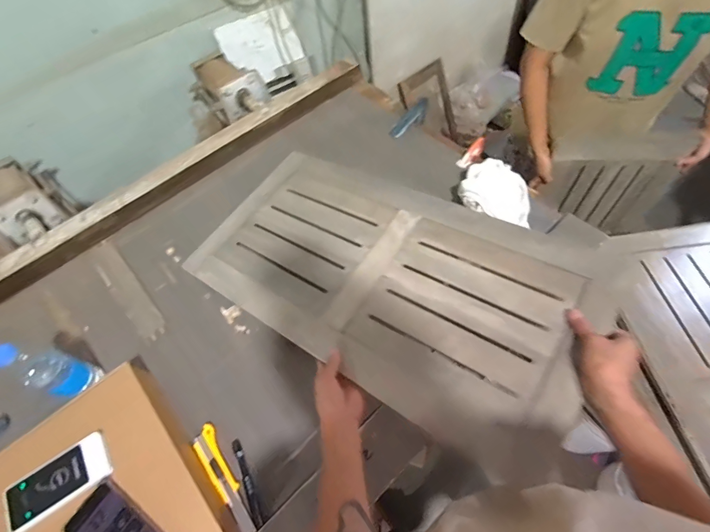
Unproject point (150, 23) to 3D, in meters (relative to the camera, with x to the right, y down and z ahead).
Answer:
(-0.760, -0.902, 1.377)

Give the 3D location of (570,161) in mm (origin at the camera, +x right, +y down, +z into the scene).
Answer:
(620, -302, 1068)

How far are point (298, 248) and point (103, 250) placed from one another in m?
0.490

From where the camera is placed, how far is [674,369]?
726 mm

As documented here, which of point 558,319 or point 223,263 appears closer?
point 558,319

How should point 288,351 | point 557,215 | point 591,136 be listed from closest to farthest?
point 288,351 < point 557,215 < point 591,136

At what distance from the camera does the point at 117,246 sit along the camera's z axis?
34.45 inches

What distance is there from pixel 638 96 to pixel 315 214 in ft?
2.764

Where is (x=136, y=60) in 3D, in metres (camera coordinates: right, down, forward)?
(-0.837, -0.785, 1.416)

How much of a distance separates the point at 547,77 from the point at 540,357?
76.8 centimetres

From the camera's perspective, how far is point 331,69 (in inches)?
47.58

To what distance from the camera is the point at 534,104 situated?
3.306 feet

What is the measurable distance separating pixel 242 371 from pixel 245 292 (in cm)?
15.4

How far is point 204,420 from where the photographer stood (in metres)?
0.675

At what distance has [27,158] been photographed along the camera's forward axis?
4.393 feet

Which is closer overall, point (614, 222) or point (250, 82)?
point (250, 82)

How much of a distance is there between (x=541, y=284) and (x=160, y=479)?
2.176ft

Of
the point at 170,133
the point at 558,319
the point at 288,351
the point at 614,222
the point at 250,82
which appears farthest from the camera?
the point at 170,133

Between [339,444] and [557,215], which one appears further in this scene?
[557,215]

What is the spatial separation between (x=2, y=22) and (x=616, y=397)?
1.891m

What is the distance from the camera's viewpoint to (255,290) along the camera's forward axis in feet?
2.372

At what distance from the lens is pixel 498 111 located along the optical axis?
79.60 inches

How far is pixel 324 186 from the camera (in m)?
0.838
